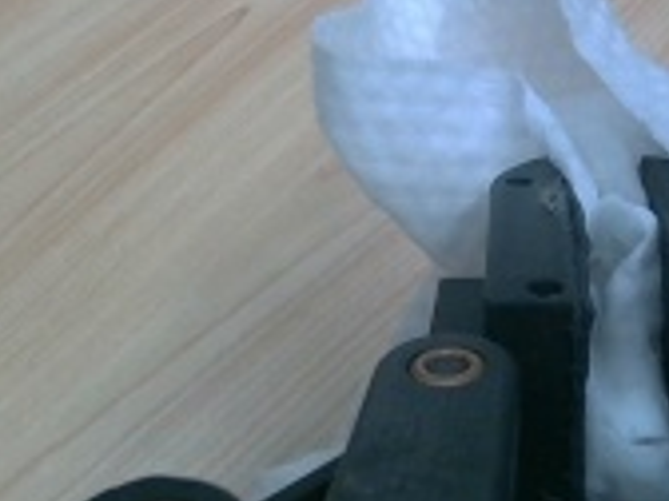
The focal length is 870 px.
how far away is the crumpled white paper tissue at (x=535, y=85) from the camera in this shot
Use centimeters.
10.8cm
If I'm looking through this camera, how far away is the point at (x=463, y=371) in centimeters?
7.1cm
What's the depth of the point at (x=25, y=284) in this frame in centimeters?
22.3cm
